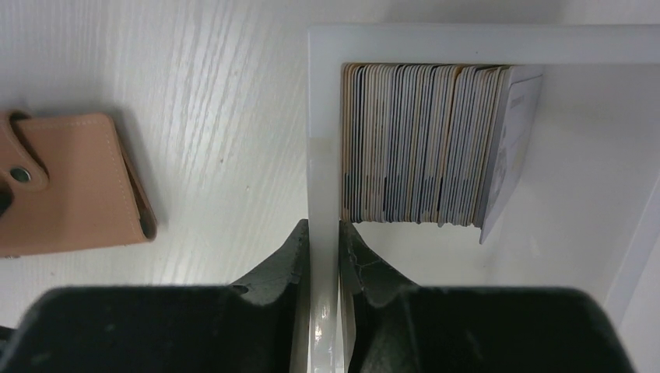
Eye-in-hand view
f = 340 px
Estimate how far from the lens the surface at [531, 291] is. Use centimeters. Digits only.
3.4

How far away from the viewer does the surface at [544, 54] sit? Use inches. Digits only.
3.6

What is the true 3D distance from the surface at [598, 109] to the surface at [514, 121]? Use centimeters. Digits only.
5.0

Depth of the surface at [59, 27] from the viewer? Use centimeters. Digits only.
16.1

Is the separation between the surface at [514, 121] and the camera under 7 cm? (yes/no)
No

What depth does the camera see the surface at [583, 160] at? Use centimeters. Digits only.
15.9

